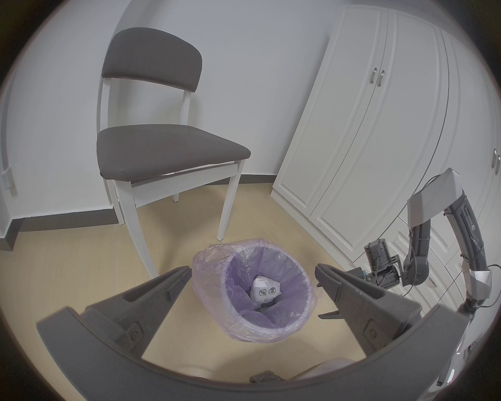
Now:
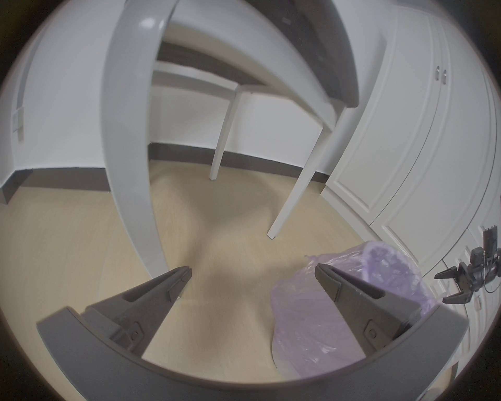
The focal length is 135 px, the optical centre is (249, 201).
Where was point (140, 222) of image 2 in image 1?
[143, 250]
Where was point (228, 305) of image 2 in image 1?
[192, 285]
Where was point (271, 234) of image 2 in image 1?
[219, 237]
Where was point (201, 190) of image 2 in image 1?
[168, 212]
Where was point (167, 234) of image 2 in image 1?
[150, 249]
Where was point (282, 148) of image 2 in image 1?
hidden
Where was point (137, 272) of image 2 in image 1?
[137, 275]
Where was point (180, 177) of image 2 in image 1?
[151, 203]
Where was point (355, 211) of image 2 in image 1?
[296, 207]
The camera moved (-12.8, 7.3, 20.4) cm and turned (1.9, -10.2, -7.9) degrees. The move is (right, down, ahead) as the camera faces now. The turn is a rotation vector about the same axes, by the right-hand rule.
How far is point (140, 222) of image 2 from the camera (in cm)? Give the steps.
Same point in image 1: (143, 250)
Lens distortion: too large to triangulate
Depth ≈ 7.8 cm
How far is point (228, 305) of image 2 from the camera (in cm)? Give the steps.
Same point in image 1: (192, 285)
Lens distortion: too large to triangulate
Depth ≈ 23.7 cm
